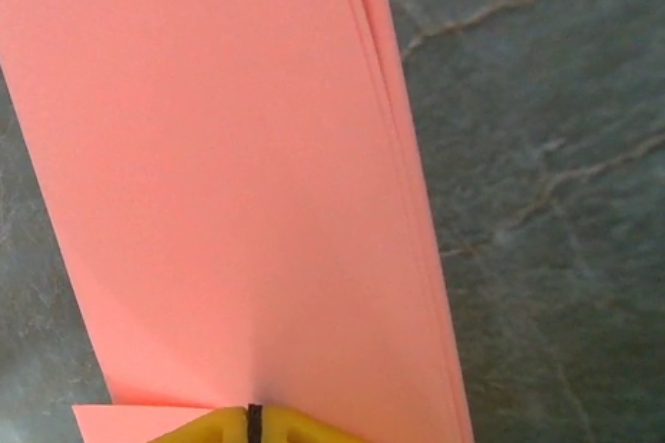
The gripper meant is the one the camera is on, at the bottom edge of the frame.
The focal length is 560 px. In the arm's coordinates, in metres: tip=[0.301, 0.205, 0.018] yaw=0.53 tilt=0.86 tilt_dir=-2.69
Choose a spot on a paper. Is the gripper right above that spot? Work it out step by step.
Paper: at (195, 37)
Going straight down, the gripper lands at: (264, 436)
Offset right in the picture: about -0.014 m
Offset up in the picture: about 0.063 m
Picture right, in the arm's axes = (cos(yaw), sin(yaw)) = (cos(0.53), sin(0.53)) = (0.863, 0.506)
Picture up, in the arm's axes = (-sin(yaw), cos(yaw)) = (-0.506, 0.863)
Move = offset right * picture right + offset up * picture up = -0.014 * (0.863, 0.506) + 0.063 * (-0.506, 0.863) = (-0.044, 0.047) m
New position = tip + move = (0.301, 0.205) + (-0.044, 0.047) = (0.257, 0.252) m
Distance to move = sqrt((-0.044)^2 + 0.047^2) = 0.064 m
Lined up (within 0.02 m)? 0.064 >= 0.02, so no
